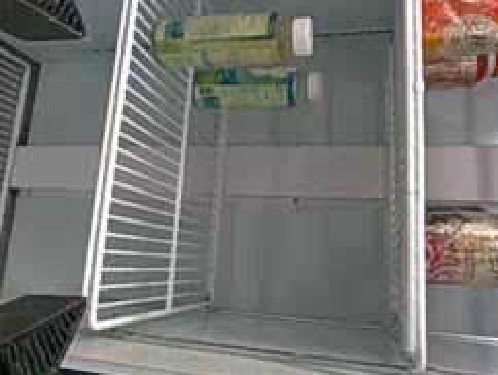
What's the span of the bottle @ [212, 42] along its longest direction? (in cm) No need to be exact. 18
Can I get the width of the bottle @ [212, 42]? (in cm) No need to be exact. 5
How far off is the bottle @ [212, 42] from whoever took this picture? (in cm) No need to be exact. 50
